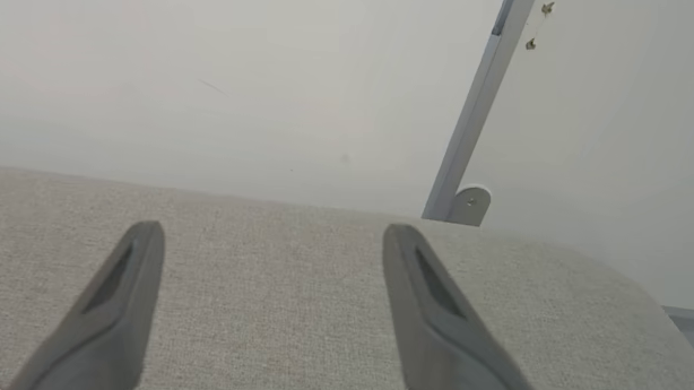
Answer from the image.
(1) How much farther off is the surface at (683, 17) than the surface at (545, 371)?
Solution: 21.8 centimetres
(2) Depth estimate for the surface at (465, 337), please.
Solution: 8.3 centimetres
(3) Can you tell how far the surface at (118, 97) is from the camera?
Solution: 50.6 centimetres
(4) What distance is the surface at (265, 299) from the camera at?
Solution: 34.1 centimetres
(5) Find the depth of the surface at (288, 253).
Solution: 37.9 centimetres
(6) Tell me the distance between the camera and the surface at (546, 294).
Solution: 41.4 centimetres
